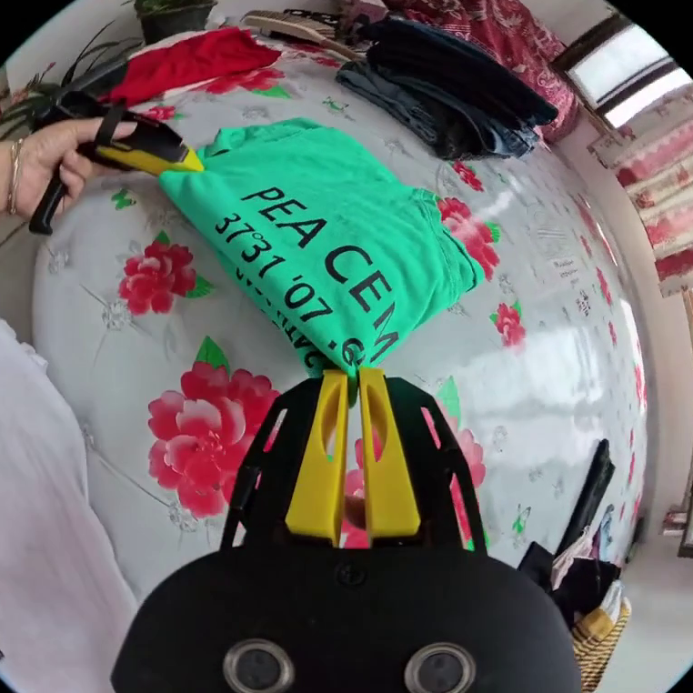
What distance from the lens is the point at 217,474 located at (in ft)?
0.665

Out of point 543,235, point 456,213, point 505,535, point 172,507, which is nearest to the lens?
point 172,507

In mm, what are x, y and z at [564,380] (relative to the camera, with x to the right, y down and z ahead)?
(456, 56, 419)

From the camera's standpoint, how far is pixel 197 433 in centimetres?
20.6

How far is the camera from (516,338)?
38.2cm

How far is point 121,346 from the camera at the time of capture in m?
0.196

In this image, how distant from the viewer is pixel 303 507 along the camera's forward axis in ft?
0.195

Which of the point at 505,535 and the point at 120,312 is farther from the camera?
the point at 505,535

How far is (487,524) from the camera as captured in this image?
0.921 ft

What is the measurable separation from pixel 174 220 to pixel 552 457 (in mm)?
694

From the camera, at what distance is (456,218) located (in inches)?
15.96

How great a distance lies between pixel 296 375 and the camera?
0.247 meters

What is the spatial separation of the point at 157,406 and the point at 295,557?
227 millimetres

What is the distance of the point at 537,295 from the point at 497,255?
130 millimetres

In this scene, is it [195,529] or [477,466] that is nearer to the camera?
[195,529]

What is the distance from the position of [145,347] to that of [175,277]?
3.07 inches

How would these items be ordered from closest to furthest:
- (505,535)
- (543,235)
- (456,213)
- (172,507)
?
(172,507)
(505,535)
(456,213)
(543,235)

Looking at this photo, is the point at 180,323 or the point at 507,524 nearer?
the point at 180,323

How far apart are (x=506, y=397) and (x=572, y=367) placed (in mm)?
286

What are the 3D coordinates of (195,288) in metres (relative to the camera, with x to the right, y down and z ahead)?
(-0.152, -0.062, 0.234)

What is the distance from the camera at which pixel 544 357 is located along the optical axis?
0.404 meters

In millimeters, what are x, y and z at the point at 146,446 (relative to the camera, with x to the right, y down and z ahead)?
(-188, 88, 183)

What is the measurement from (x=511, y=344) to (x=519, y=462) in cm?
19.3
